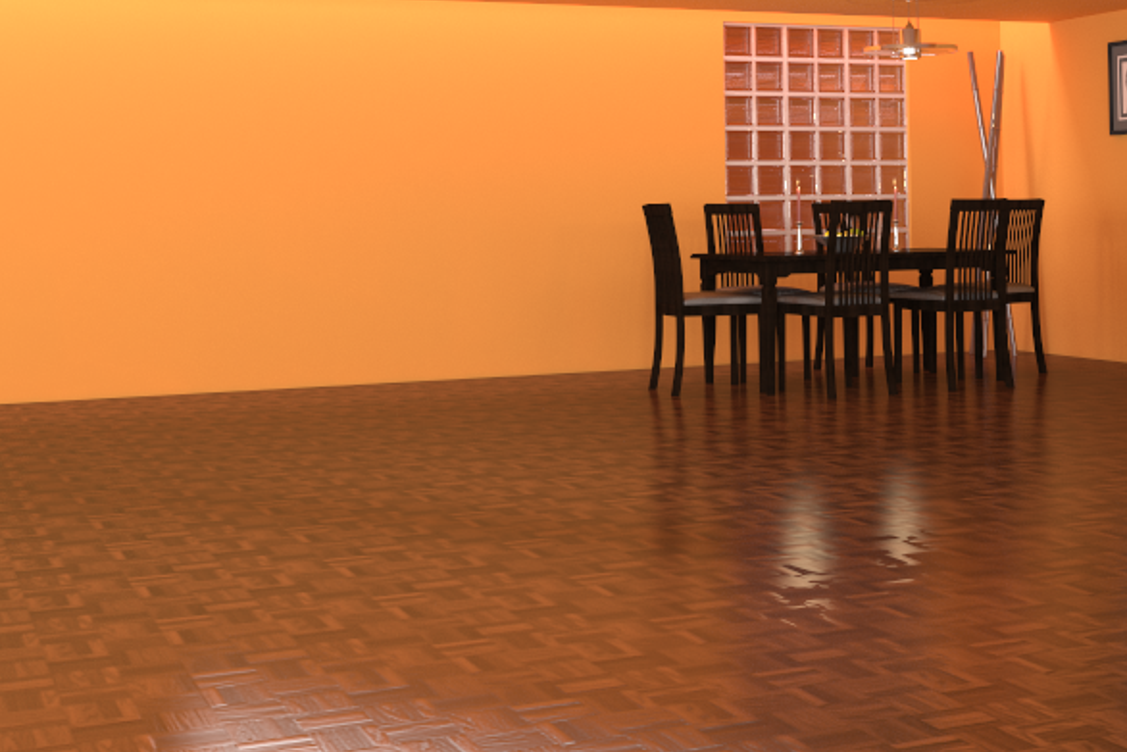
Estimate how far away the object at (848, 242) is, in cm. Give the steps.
Opposite edges: (814, 243), (883, 240)
Physical size ≈ 30.4 cm
Apparent size = √((883 - 814)² + (243 - 240)²) = 69 px
Focal length ≈ 1710 px
Depth = focal length · physical size / apparent size = 1710 · 30.4 / 69 = 753.4 cm
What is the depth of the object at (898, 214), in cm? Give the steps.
Opposite edges: (898, 179), (898, 250)
Physical size ≈ 31.5 cm
Apparent size = 250 - 179 = 71 px
Depth = focal length · physical size / apparent size = 1710 · 31.5 / 71 = 758.7 cm
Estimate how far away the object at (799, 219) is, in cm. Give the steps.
Opposite edges: (798, 194), (801, 253)
Physical size ≈ 25.6 cm
Apparent size = √((801 - 798)² + (253 - 194)²) = 59 px
Depth = focal length · physical size / apparent size = 1710 · 25.6 / 59 = 742.0 cm
